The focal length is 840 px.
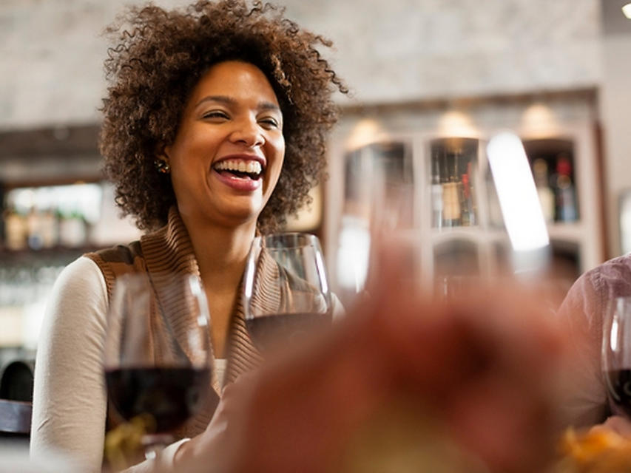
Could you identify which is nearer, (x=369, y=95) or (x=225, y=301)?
(x=225, y=301)

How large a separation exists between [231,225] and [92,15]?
9.64ft

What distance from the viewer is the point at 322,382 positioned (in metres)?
0.31

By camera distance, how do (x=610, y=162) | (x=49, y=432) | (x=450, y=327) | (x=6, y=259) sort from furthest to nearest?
(x=6, y=259)
(x=610, y=162)
(x=49, y=432)
(x=450, y=327)

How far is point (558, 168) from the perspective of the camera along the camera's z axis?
143 inches

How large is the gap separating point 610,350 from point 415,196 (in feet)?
1.22

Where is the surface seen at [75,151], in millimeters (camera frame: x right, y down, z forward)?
(-1272, -452, 4422)

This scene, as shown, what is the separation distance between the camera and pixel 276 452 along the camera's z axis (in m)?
0.31

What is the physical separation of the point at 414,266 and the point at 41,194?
437 cm

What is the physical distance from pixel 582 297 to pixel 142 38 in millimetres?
1010

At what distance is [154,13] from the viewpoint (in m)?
1.77

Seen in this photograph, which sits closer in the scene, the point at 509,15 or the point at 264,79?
the point at 264,79

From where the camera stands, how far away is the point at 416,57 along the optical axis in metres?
3.66

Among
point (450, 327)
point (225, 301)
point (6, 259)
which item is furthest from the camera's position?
point (6, 259)

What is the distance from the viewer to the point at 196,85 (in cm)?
164

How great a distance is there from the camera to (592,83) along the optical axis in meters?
3.45

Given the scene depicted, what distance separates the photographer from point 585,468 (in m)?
0.41

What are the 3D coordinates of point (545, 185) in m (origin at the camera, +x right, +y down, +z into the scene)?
(1.01, -0.22, 3.69)

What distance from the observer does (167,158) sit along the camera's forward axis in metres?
1.69

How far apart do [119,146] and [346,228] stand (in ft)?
4.57

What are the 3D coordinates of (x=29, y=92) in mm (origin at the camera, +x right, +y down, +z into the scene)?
(-1406, -712, 4116)

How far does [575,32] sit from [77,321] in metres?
2.84

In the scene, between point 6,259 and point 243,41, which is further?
point 6,259
